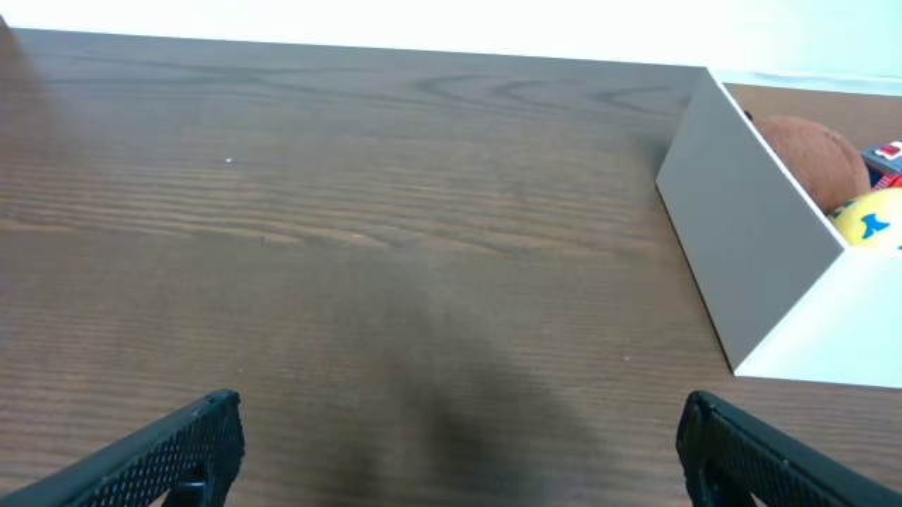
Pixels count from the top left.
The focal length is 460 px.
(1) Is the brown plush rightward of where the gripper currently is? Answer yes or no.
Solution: Yes.
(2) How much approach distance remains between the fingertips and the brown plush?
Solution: ~19.0 centimeters.
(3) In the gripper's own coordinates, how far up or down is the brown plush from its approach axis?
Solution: 0.6 centimeters up.
